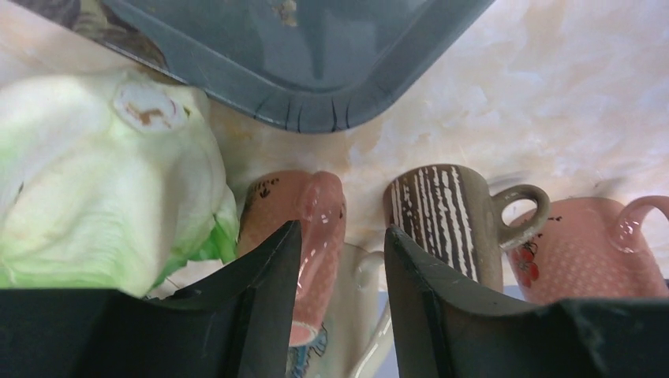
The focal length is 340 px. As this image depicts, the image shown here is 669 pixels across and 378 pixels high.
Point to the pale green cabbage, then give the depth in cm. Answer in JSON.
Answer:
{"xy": [95, 173], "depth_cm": 11.0}

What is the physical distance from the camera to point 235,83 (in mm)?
152

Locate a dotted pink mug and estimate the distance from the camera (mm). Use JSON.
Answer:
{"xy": [584, 252], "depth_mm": 201}

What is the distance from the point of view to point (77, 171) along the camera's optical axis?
10.9 cm

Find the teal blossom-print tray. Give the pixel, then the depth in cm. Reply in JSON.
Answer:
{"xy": [315, 47], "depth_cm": 14.4}

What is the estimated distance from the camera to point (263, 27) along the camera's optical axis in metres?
0.14

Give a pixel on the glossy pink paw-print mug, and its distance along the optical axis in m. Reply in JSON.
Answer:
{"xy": [304, 208], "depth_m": 0.189}

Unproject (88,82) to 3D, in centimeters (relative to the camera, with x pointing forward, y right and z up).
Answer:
(11.1, -8.3, 3.5)

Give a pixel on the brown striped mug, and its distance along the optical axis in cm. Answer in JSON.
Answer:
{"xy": [442, 213], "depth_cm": 18.2}

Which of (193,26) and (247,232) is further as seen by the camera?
(247,232)

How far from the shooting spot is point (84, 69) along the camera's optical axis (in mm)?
161

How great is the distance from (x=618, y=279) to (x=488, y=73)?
14.0cm

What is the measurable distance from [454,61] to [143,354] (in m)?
0.15

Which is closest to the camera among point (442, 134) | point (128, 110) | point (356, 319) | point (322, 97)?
point (128, 110)

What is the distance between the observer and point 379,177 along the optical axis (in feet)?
0.70

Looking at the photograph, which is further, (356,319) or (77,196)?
(356,319)

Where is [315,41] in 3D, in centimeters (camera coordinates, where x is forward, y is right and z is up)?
(14.1, -1.0, 6.1)

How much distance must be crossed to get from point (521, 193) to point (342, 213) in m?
0.10

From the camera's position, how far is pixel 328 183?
0.19 m

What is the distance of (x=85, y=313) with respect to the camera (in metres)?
0.03

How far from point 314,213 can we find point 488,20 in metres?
0.12

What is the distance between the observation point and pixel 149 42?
0.451 ft
